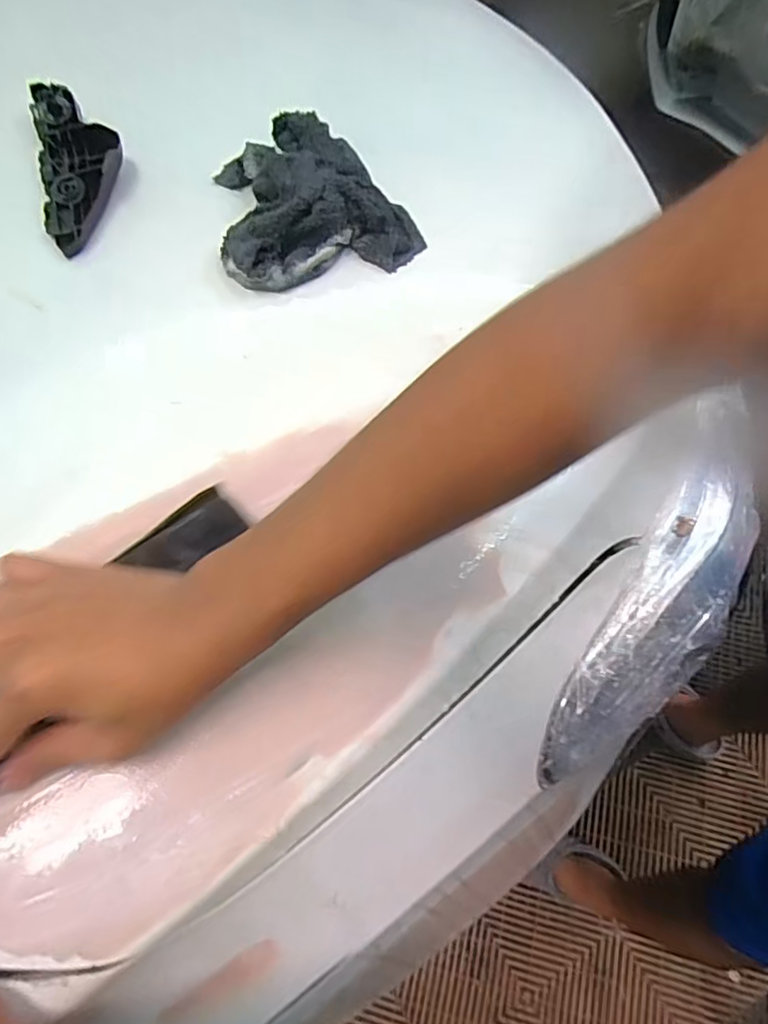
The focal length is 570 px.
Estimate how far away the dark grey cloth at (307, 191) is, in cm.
46.9
